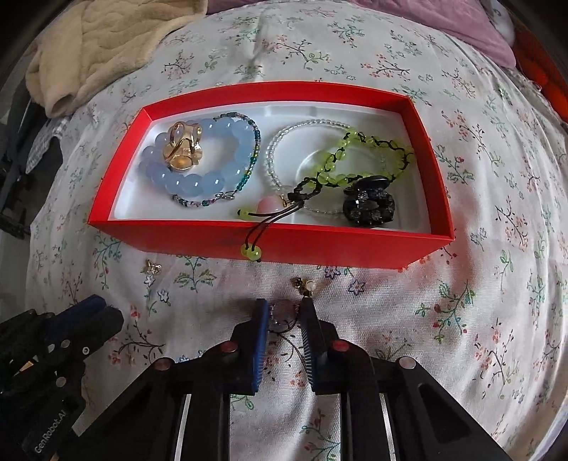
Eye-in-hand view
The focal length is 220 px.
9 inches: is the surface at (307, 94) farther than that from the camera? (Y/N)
N
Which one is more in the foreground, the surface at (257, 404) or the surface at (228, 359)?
the surface at (228, 359)
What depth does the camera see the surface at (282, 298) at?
4.8 inches
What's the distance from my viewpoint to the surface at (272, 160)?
4.2 inches
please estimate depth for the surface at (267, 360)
4.5 inches
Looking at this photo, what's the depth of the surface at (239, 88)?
4.0 inches
